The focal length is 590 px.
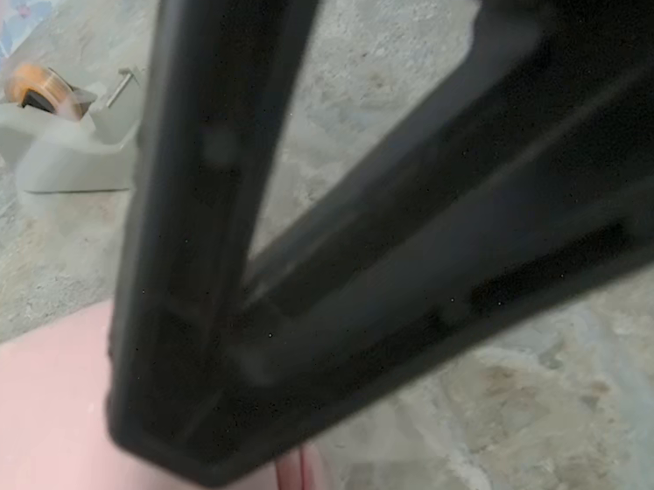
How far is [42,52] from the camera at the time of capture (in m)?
0.526

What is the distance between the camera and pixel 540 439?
17.3 cm

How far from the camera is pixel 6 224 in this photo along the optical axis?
13.63 inches

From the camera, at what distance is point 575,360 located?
18.7 centimetres

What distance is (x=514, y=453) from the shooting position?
0.564 ft

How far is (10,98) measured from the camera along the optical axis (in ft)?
1.075

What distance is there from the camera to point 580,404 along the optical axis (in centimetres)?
17.8

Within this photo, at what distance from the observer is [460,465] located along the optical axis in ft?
0.568

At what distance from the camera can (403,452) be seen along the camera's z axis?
0.589ft
